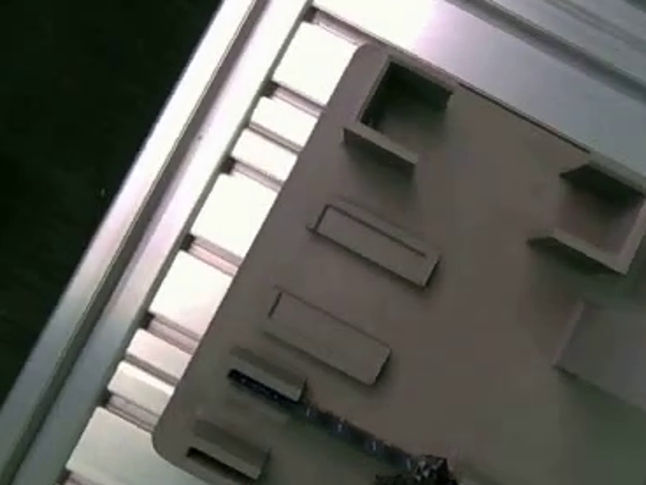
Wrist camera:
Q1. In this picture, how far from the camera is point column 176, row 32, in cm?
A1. 110.3 centimetres.

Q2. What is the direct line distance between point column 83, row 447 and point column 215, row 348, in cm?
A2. 7.5 centimetres.

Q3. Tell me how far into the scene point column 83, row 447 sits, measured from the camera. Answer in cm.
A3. 32.0 centimetres.

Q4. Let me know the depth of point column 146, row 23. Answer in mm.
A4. 1109 millimetres.

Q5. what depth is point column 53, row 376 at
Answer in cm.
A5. 32.0 centimetres.

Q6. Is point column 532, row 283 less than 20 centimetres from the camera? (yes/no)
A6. No.

